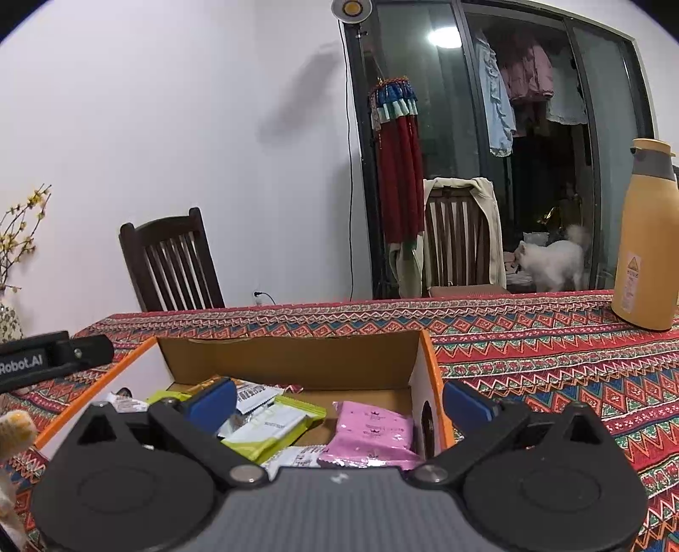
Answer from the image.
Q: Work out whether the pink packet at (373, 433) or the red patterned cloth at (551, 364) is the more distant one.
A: The red patterned cloth is the more distant one.
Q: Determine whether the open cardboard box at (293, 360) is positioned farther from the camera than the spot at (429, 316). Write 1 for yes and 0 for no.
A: 0
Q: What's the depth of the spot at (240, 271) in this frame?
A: About 1488 millimeters from the camera.
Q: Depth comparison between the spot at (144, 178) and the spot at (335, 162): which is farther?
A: Probably the spot at (335, 162).
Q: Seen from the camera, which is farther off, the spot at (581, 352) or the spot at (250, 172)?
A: It would be the spot at (250, 172).
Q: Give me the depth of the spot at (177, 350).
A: That's 356 millimeters.
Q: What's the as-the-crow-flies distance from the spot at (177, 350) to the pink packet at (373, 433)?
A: approx 267 millimeters
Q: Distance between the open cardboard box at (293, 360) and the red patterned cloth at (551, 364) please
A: About 310 millimeters apart.
